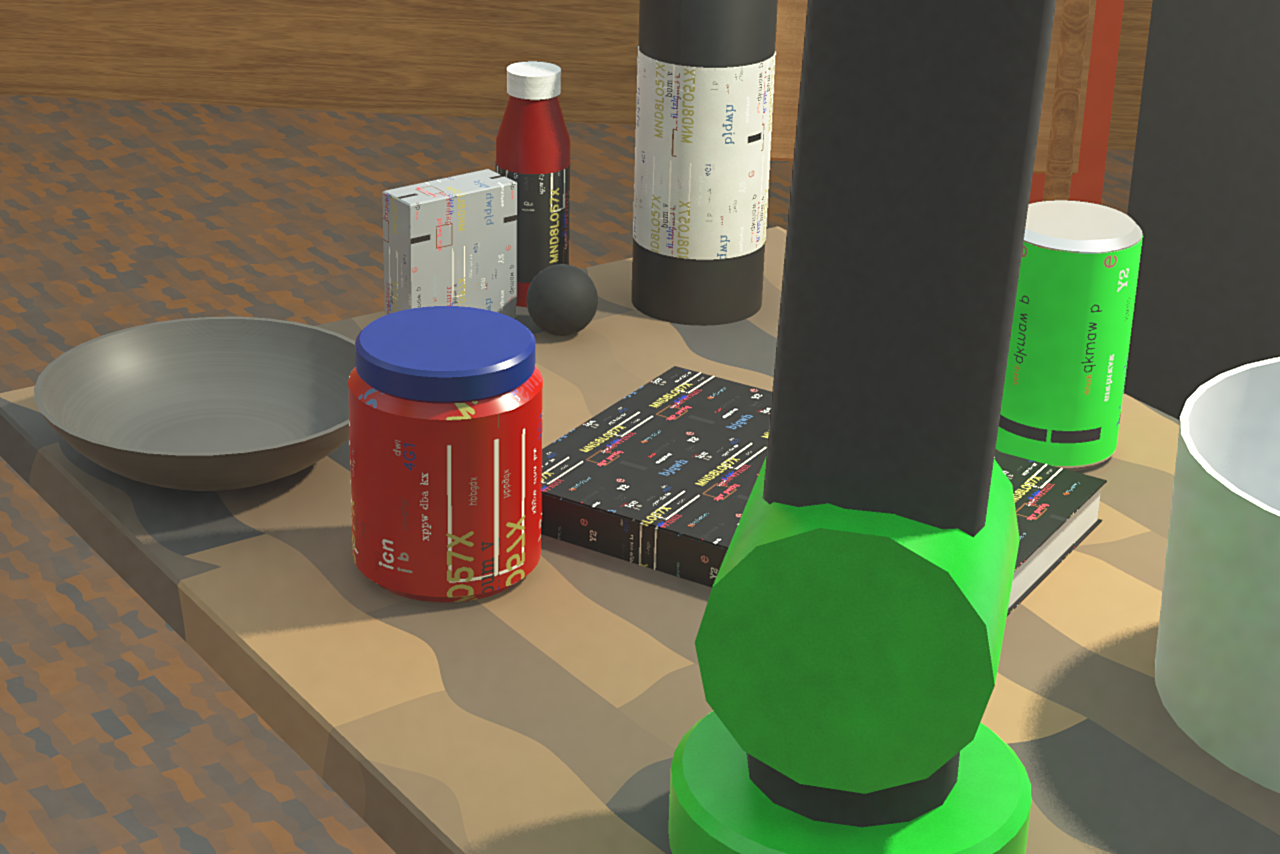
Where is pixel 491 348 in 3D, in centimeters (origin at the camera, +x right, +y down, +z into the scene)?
(-6.4, -3.4, 101.9)

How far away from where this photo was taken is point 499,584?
3.414 ft

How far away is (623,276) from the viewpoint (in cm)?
141.1

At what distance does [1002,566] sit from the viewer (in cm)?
82.0

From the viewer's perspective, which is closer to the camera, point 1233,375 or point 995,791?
point 995,791

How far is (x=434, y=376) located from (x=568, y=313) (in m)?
0.314

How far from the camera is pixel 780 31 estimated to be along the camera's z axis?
8.311 ft

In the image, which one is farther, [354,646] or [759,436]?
[759,436]

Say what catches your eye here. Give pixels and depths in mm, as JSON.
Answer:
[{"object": "bottle", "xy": [536, 168], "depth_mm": 1327}, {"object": "ball", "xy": [562, 300], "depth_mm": 1299}]

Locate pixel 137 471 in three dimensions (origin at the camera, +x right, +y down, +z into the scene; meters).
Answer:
(-0.232, 0.021, 1.096)

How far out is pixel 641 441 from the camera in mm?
1147

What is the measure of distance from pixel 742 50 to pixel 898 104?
0.569 metres

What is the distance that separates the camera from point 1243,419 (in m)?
1.020

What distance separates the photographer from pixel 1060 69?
2518 millimetres

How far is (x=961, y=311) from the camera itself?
753 mm

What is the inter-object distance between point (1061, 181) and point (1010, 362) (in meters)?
1.442

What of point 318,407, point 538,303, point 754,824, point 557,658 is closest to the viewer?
point 754,824

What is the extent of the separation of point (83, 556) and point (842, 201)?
231.4cm
